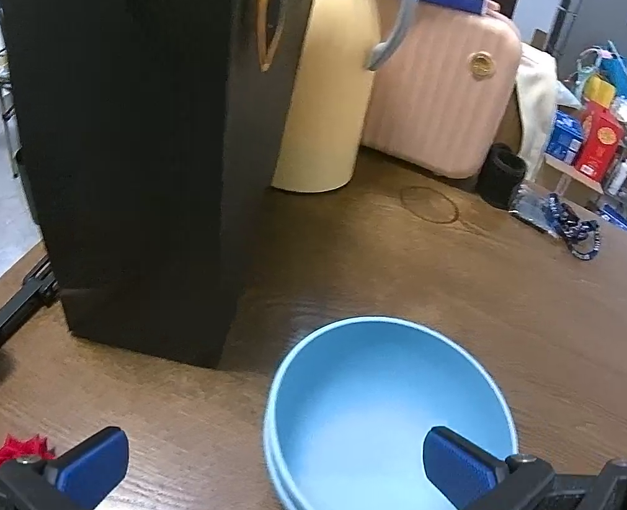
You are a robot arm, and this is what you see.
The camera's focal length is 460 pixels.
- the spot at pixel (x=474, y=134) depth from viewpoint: 579 mm.
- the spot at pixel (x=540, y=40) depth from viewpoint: 3928 mm.
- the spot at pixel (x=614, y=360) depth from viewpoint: 448 mm.
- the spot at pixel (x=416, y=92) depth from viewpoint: 573 mm.
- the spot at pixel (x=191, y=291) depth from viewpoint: 295 mm.
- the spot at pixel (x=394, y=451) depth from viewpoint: 303 mm.
